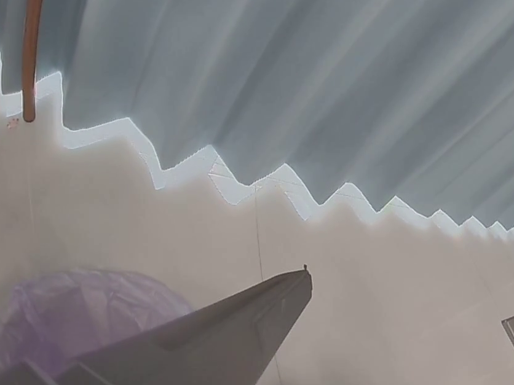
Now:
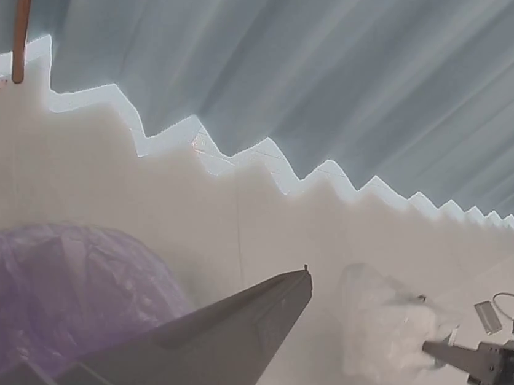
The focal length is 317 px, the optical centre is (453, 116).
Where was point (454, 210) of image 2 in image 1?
[475, 226]
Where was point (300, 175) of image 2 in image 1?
[320, 200]
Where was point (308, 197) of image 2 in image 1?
[329, 221]
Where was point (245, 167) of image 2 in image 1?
[263, 195]
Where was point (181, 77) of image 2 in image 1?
[194, 109]
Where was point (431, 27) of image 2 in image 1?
[445, 46]
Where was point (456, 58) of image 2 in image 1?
[470, 74]
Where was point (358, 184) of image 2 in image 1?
[377, 206]
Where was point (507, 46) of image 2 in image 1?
out of view
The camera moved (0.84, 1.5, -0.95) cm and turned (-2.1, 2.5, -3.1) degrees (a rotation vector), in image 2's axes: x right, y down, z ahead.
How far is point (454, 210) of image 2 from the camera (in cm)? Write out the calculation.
Same point in image 1: (475, 226)
Lens distortion: small
Without the rotation = (475, 226) rotated by (2.1, -2.5, 3.1) degrees = (455, 214)
Parallax in y = 214 - 210 = 4 px, too small to triangulate
Depth: about 136.7 cm
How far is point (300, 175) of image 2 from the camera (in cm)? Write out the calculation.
Same point in image 1: (320, 200)
Lens distortion: too large to triangulate
Depth: about 75.0 cm
